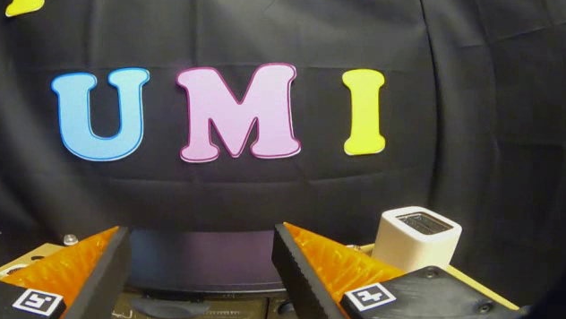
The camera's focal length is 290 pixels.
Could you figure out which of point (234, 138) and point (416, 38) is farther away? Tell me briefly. Point (416, 38), by depth.
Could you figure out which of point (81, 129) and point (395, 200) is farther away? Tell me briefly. Point (395, 200), by depth.
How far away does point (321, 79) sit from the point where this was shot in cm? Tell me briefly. Close to 87.0 centimetres.
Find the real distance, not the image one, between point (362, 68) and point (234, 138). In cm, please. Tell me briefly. Roughly 49.2 centimetres.
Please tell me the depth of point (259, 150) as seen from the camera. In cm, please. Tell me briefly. Estimated at 84.1 centimetres.
